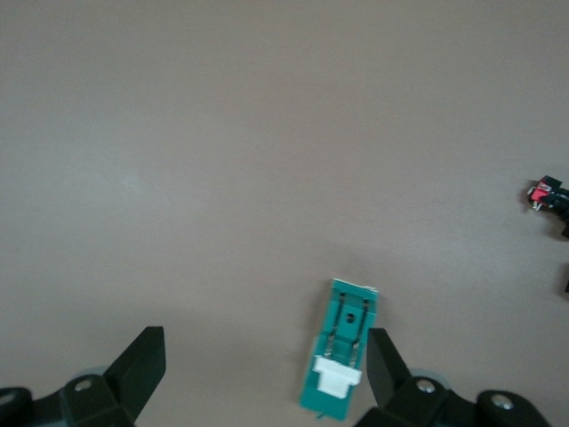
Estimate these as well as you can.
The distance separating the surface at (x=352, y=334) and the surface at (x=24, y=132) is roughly 441 mm.
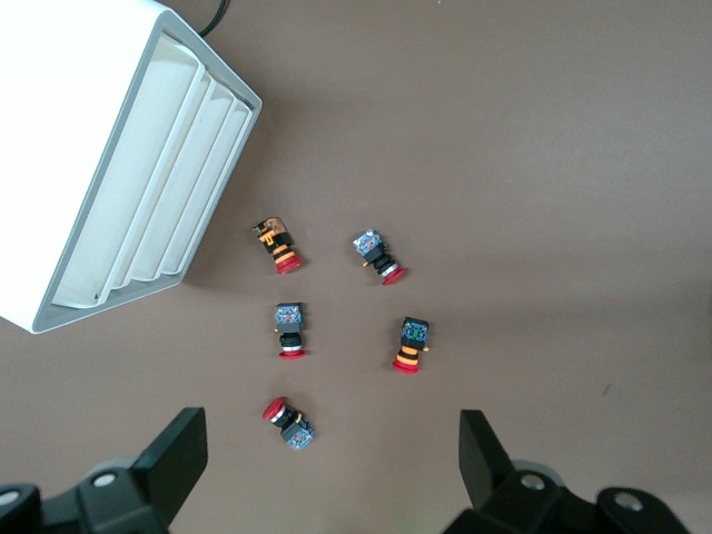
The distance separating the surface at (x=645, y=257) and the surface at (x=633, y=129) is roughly 179 mm.
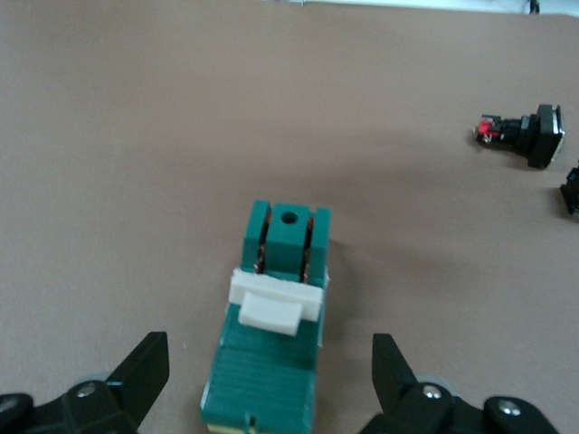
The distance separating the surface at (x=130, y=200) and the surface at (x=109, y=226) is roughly 26 mm.
